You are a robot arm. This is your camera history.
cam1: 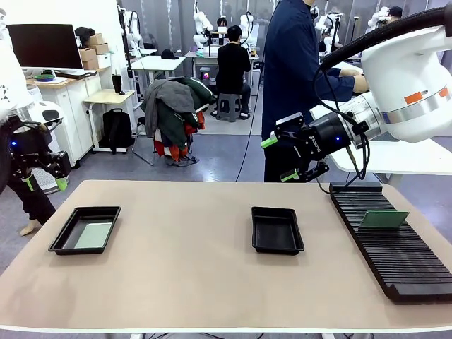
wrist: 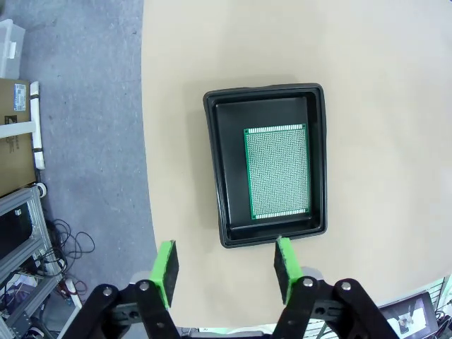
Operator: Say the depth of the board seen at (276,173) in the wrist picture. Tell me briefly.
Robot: It's about 320 mm away.
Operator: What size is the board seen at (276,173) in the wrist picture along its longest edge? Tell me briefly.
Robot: I'd say 120 mm.
